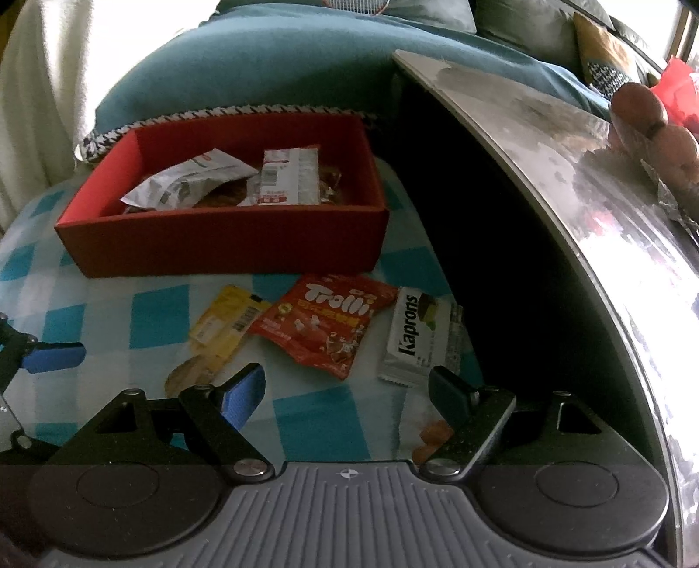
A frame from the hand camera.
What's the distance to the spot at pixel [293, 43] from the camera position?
Its depth is about 11.2 in.
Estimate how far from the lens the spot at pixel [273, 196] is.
It's about 11.0 in away.
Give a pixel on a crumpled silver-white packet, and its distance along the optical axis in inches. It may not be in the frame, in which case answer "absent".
[192, 181], 10.3 in
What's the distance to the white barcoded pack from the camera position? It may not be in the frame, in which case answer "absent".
11.5 in.
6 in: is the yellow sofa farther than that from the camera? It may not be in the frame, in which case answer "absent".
absent
